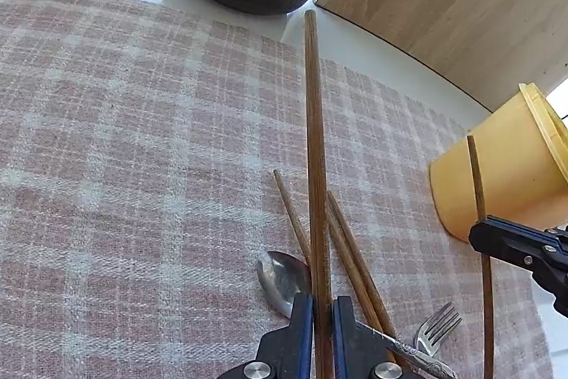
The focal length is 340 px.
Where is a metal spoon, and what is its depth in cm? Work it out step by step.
Position in the image: (284, 277)
Endpoints: (266, 297), (296, 257)
Apparent size = √((296 − 266)² + (297 − 257)²) = 50 px
Actual size ≈ 3.1 cm
Distance = focal length × actual size ÷ apparent size = 340 × 3.1 ÷ 50 = 21.1 cm
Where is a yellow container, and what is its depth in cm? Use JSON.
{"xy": [527, 153], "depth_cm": 23.2}
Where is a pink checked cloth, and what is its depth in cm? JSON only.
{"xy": [79, 207], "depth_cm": 14.5}
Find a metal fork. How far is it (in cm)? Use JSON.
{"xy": [445, 319], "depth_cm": 27.7}
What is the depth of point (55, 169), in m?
0.142
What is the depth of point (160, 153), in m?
0.186
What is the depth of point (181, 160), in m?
0.192
